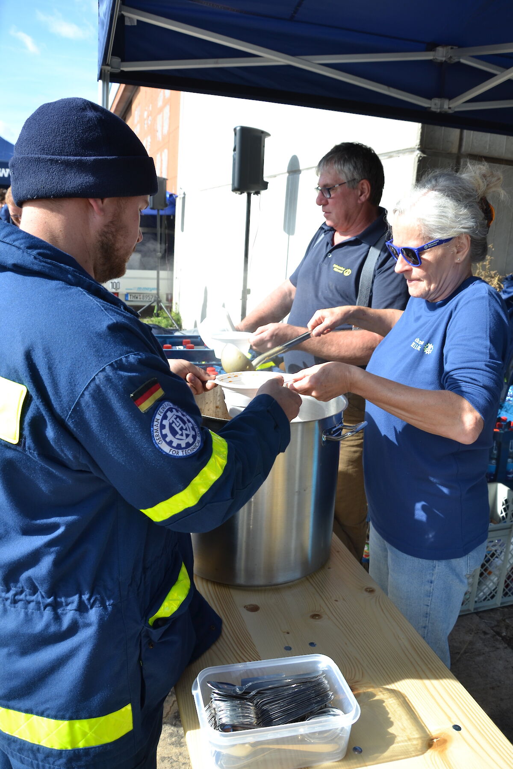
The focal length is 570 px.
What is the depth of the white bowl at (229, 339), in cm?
254.9
